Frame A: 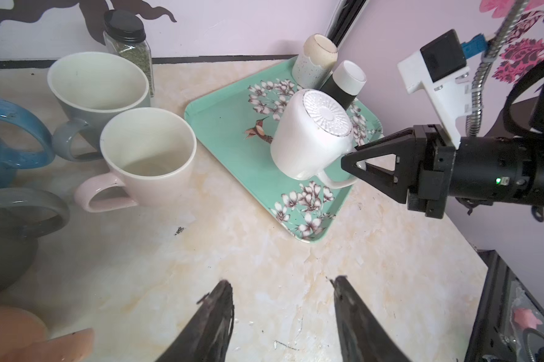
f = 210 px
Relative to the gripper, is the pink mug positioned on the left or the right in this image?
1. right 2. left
2

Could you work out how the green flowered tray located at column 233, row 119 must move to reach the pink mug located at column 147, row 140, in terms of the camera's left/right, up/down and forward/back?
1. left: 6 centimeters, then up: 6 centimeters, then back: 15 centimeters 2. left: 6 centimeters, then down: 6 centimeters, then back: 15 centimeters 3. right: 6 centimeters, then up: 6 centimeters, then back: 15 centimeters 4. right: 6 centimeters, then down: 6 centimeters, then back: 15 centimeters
2

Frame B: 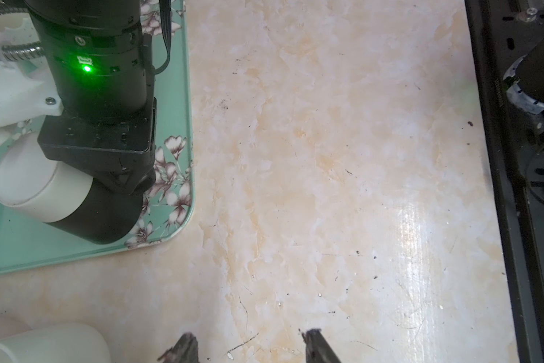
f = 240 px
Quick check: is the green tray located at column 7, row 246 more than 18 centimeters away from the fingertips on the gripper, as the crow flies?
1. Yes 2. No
1

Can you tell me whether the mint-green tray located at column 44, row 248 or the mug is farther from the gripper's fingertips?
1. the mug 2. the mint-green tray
2

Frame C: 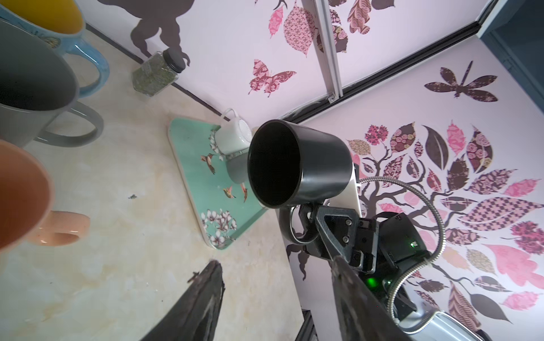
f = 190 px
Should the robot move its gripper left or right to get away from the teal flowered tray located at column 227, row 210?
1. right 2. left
1

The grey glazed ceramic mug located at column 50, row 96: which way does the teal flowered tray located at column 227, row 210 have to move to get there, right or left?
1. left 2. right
1

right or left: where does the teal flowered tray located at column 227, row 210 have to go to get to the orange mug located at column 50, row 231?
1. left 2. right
1

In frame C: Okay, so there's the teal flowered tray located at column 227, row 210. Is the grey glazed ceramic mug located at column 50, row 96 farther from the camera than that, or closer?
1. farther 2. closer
2

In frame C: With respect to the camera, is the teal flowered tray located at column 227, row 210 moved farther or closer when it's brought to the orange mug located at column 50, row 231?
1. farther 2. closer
2

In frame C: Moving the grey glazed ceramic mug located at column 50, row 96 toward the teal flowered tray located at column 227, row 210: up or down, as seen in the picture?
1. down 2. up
1

